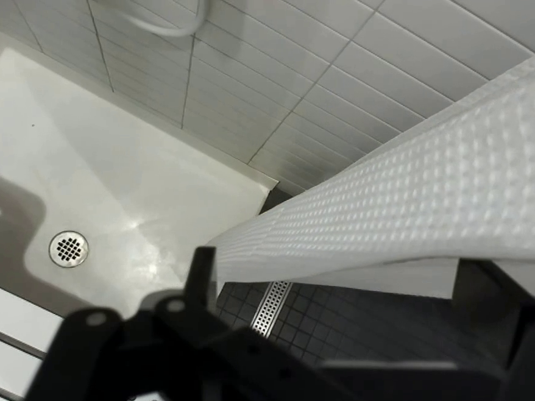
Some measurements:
Where along the depth axis is the round drain located at (68,248), counting from the camera, in cm? Digits only.
Answer:
151
Can you tell how far the metal floor grate located at (271,308) is from the camera, in cm? Digits only.
Answer:
153
Not the length, the width: how wide is the round drain located at (68,248), in cm? Digits only.
Answer:
13
Tell me how far it is between the metal floor grate located at (271,308) and the round drain located at (68,248). I need it in cm. Digits only.
Answer:
72
